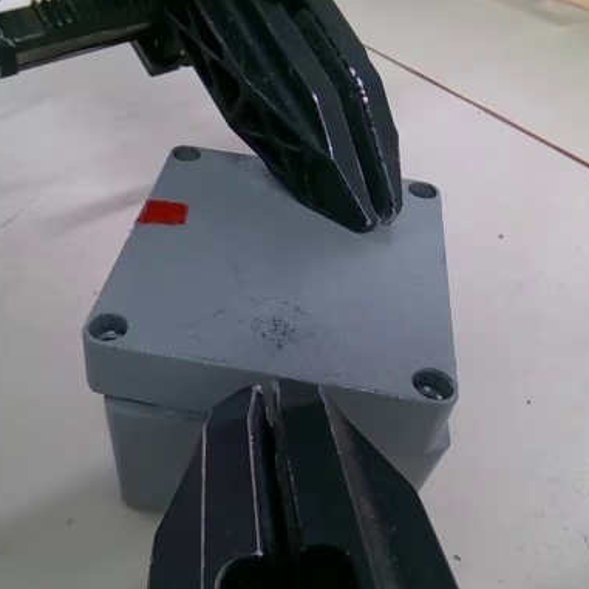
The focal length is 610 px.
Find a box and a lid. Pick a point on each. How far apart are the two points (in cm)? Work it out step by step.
Box: pixel (156, 450), depth: about 12.5 cm
Lid: pixel (274, 294), depth: about 11.9 cm
Offset across the image: about 4.0 cm
Depth offset = 12.5 - 11.9 = 0.6 cm
Straight-line distance = sqrt(offset across the image^2 + depth offset^2) = sqrt(4.0^2 + 0.6^2) = 4.0 cm
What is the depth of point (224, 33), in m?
0.142
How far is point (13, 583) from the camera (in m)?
0.140
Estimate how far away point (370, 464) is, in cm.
7.6
